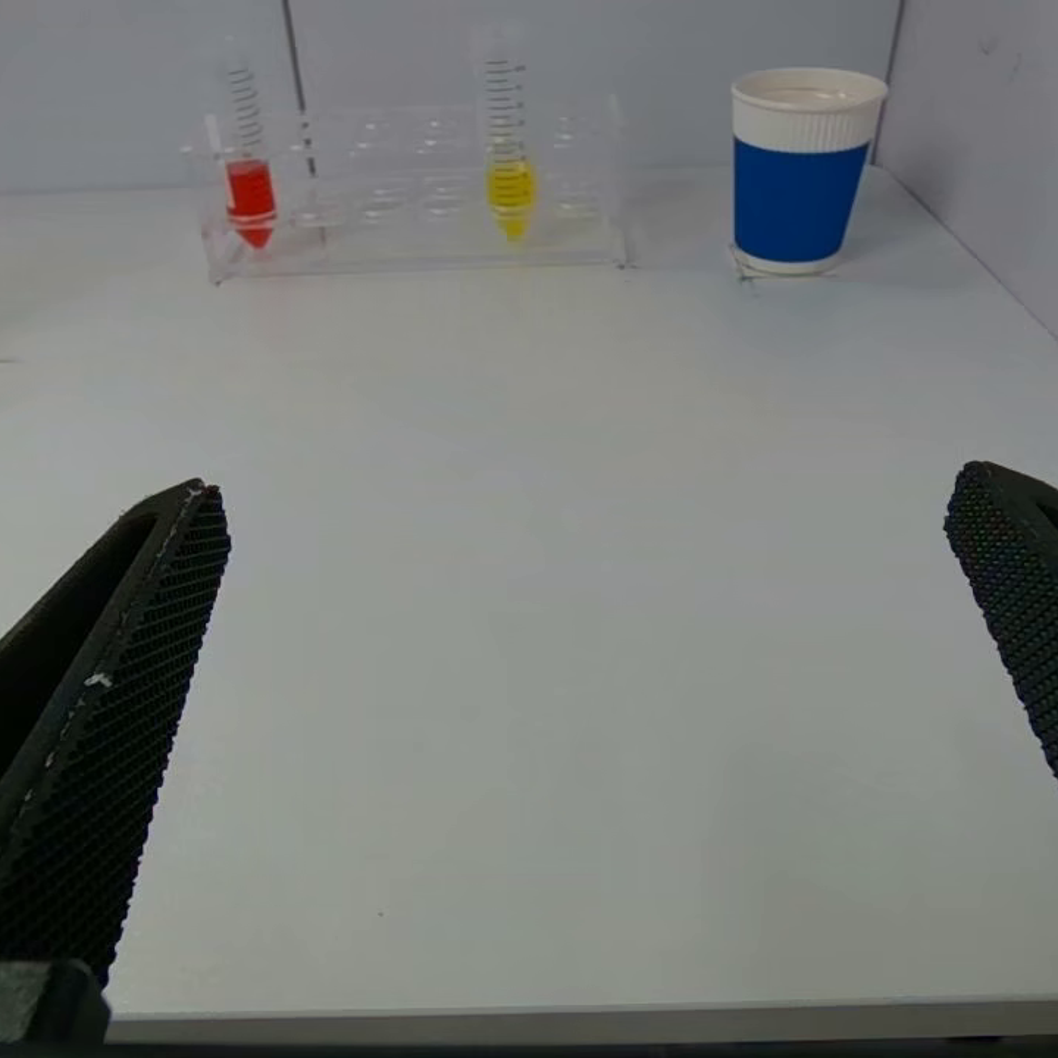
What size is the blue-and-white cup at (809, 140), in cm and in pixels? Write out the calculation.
Physical size: about 11.1 cm
Edges: (809, 68), (809, 272)
Apparent size = 272 - 68 = 204 px
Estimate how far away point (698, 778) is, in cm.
26.2
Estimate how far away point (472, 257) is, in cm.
54.8
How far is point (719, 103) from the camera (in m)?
0.651
